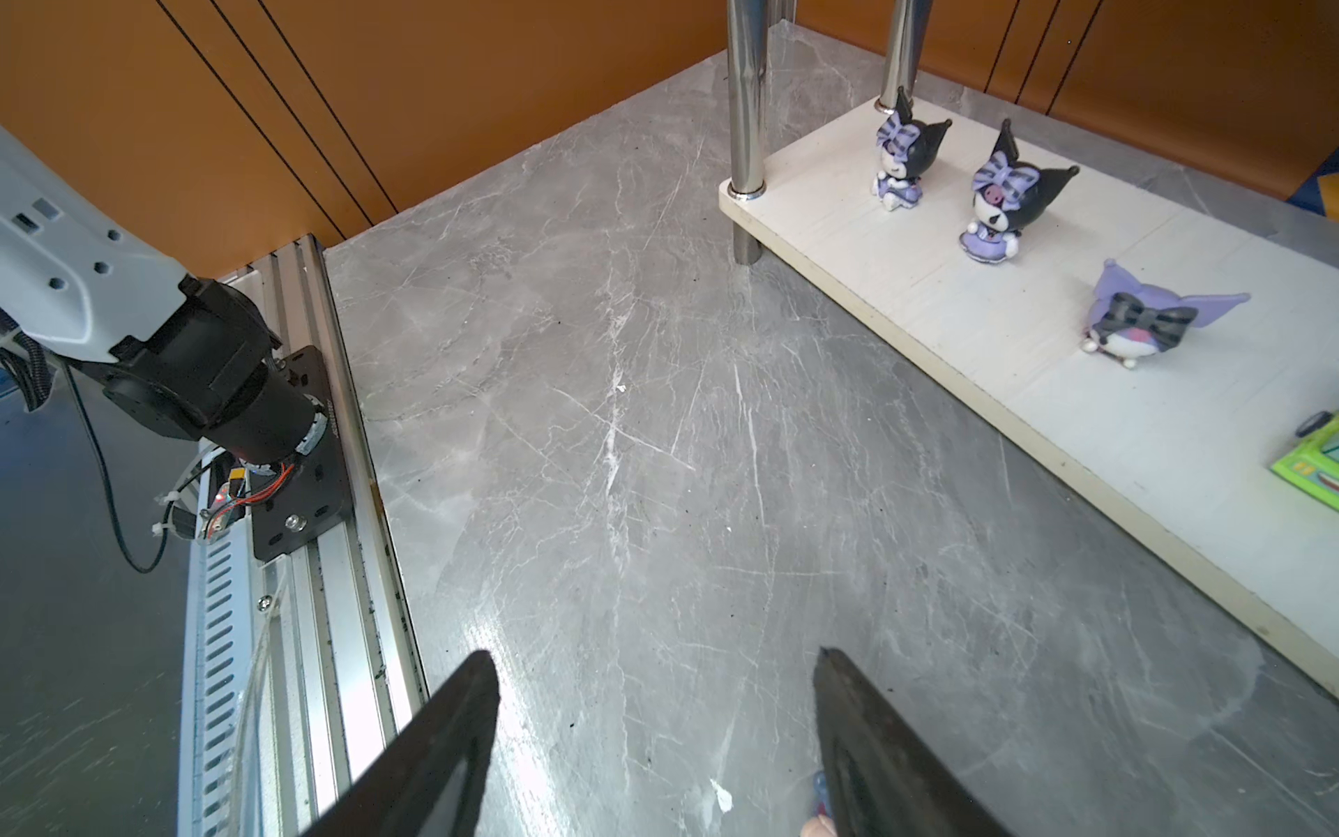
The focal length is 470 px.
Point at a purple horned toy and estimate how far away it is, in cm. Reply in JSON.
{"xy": [909, 141], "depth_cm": 30.0}
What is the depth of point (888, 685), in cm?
24.4
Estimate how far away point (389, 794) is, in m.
0.062
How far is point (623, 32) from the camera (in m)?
0.624
